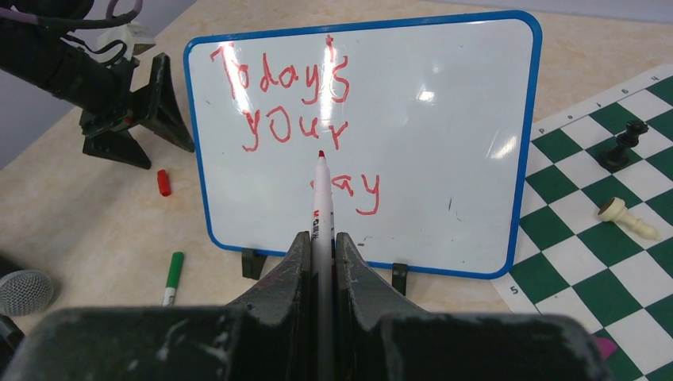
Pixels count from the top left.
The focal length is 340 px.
(1) Test: the whiteboard near (412, 110) width greater than 0.08 m?
Solution: Yes
(2) For my depth test, please say which of the whiteboard near (412, 110) and the marker near (178, 257) is the farther object.
Solution: The marker lies farther out.
(3) what length is the whiteboard near (412, 110)
Solution: Estimated 0.30 m.
